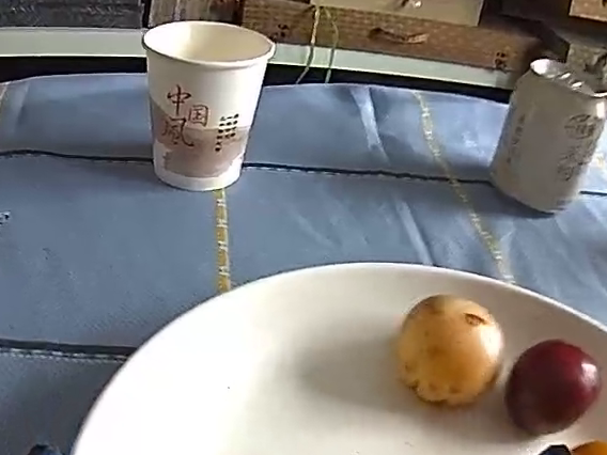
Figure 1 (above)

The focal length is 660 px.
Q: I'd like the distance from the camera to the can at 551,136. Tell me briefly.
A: Estimated at 38.7 cm.
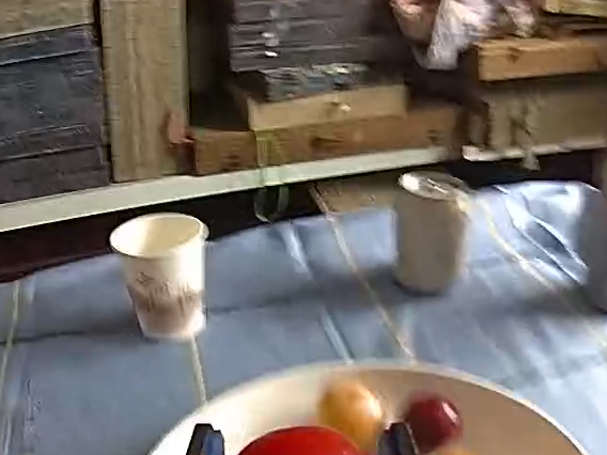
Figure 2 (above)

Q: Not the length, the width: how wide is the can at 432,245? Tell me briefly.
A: 5.9 cm, roughly.
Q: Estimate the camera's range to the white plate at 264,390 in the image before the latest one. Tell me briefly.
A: Maybe 25.0 cm.
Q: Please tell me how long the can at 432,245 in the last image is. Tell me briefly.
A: About 10.3 cm.
